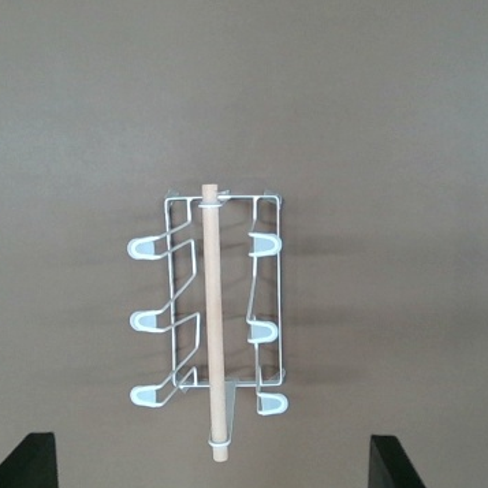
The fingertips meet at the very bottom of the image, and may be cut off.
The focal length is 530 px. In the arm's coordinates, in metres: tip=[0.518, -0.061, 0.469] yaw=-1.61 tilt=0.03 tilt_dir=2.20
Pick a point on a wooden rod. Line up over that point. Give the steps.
Wooden rod: at (209, 189)
Spot straight below the gripper: (248, 276)
Gap right in the picture: about -0.028 m
Gap up in the picture: about 0.096 m
Picture right, in the arm's axes = (cos(yaw), sin(yaw)) = (cos(-1.61), sin(-1.61)) = (-0.039, -0.999)
Picture up, in the arm's axes = (-sin(yaw), cos(yaw)) = (0.999, -0.039)
Move = gap right * picture right + gap up * picture up = -0.028 * (-0.039, -0.999) + 0.096 * (0.999, -0.039) = (0.097, 0.024) m
Goal = tip + move = (0.518, -0.061) + (0.097, 0.024) = (0.615, -0.037) m
Distance to move = sqrt(0.097^2 + 0.024^2) = 0.100 m
Lined up before moving (within 0.02 m)? 0.100 >= 0.02, so no
